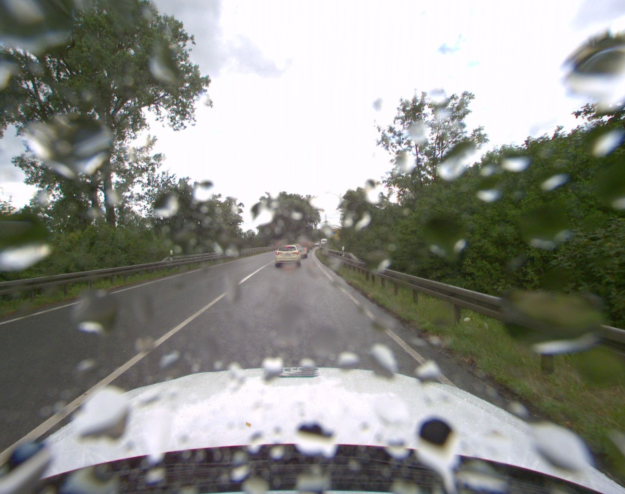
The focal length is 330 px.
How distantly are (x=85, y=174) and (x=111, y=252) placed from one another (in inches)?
764

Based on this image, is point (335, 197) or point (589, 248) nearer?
point (589, 248)

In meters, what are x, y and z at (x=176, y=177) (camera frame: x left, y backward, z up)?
(14.54, -34.26, 7.33)

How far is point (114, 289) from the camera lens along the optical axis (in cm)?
1148

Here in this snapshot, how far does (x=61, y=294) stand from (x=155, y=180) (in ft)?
86.4

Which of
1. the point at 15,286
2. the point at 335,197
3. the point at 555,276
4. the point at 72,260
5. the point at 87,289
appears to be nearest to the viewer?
the point at 555,276

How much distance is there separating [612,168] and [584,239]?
5.23ft

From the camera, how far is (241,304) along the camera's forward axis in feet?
27.3

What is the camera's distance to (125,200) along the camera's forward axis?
98.2ft

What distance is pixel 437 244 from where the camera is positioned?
994 centimetres

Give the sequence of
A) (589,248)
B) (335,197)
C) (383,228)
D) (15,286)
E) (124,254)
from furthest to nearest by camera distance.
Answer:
1. (335,197)
2. (383,228)
3. (124,254)
4. (15,286)
5. (589,248)

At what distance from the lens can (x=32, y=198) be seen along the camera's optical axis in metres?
29.4

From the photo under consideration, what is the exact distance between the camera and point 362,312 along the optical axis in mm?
7473

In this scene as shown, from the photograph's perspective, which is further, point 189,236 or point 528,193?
point 189,236

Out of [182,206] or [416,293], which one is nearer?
[416,293]

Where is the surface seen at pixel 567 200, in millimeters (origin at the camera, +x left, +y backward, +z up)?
(-5152, -7203, 953)

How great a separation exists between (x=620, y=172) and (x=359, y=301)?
585 cm

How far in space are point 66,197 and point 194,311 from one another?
24792 mm

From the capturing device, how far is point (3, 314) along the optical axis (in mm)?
7088

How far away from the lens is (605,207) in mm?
6736

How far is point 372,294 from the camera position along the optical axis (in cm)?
910

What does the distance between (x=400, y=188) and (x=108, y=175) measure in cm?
2339

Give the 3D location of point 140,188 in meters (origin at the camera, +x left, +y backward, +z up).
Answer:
(17.09, -31.54, 5.76)
